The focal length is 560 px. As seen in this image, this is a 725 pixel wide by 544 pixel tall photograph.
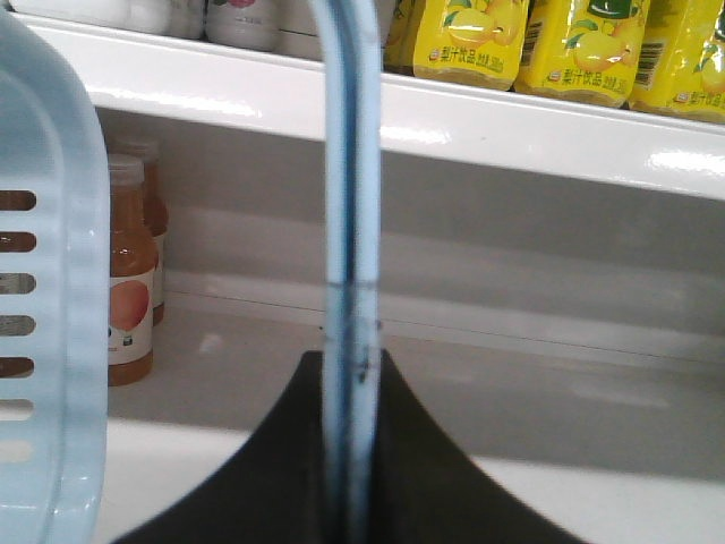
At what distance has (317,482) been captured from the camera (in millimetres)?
68

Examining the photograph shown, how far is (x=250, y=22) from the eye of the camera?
0.48m

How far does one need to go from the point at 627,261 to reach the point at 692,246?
7.3 cm

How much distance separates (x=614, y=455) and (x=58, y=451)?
459 mm

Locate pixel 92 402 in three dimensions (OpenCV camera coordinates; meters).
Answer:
(-0.108, 0.065, 0.235)

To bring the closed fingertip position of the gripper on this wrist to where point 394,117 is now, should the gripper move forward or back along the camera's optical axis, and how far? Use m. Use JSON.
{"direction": "forward", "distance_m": 0.122}

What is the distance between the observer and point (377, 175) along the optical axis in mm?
92

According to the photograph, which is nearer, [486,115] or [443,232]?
[486,115]

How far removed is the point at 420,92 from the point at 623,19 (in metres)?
0.14

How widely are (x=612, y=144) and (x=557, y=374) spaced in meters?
0.43

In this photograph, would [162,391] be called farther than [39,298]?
Yes

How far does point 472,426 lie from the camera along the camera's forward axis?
0.51 meters

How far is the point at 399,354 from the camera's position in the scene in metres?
0.61

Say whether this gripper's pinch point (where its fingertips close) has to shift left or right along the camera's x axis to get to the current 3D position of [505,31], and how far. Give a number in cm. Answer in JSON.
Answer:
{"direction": "right", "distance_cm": 8.3}

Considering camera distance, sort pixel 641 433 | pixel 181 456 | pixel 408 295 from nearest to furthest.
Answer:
pixel 181 456
pixel 641 433
pixel 408 295

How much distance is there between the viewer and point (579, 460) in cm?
49.1

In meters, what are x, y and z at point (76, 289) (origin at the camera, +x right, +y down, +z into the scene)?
(-0.114, 0.017, 0.234)

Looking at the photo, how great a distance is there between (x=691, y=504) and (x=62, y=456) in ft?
1.54

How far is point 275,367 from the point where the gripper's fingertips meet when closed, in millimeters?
438

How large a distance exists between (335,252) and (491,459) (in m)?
0.44

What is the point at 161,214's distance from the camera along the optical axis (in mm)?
511

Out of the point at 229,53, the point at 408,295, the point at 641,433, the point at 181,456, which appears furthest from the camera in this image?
the point at 408,295

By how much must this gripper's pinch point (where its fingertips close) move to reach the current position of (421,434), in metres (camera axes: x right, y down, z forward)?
(0.010, -0.003, -0.040)

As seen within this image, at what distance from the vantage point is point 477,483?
6.9cm

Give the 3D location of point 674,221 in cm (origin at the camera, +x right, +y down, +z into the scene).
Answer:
(35.7, -2.9, 62.2)

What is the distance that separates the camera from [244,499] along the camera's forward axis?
0.06m

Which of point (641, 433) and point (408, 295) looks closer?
point (641, 433)
